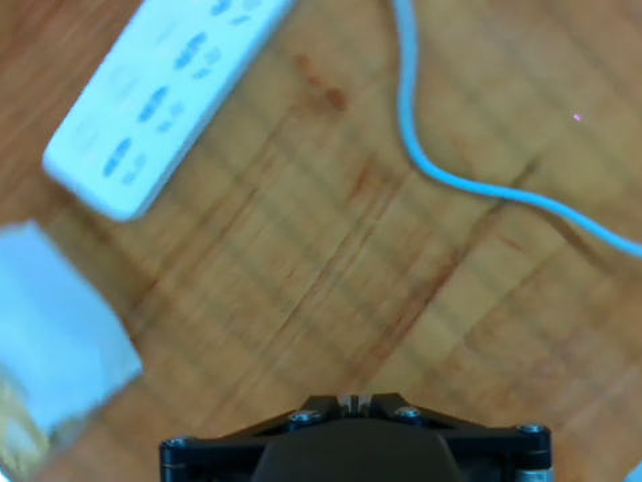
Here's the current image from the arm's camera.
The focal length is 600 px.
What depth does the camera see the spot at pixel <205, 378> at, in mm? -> Close to 465 millimeters.
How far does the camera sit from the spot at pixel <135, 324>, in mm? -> It's 464 millimeters away.
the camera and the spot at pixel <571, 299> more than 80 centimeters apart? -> No
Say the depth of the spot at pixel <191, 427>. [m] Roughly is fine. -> Approximately 0.47 meters.
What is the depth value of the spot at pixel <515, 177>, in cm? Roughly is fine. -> The depth is 43 centimeters.
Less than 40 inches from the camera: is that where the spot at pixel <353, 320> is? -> Yes
